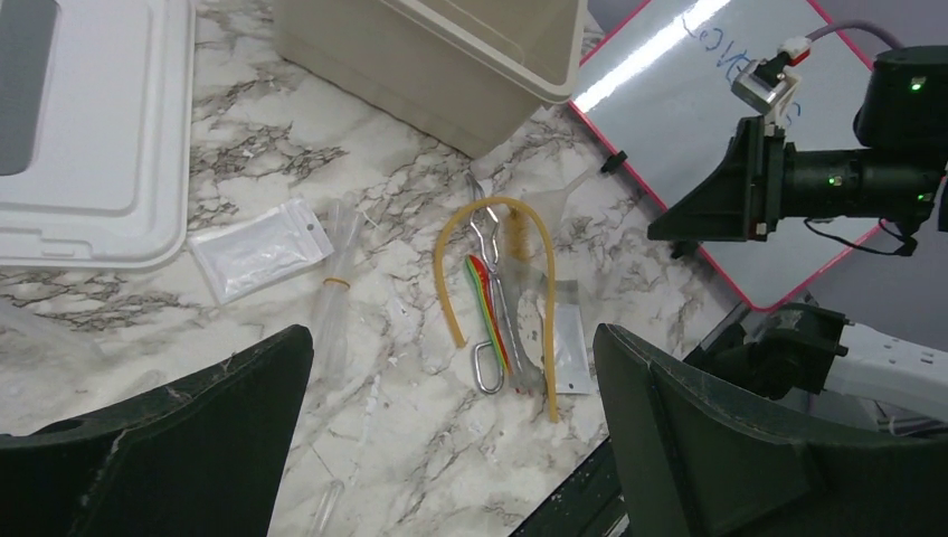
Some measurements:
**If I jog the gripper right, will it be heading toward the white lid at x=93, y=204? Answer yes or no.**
No

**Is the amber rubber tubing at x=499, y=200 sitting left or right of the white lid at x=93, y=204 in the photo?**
right

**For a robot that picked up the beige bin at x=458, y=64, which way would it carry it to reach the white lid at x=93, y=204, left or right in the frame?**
left

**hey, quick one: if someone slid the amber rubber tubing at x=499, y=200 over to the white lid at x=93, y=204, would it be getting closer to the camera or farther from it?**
closer

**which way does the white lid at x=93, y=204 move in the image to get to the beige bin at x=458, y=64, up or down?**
up

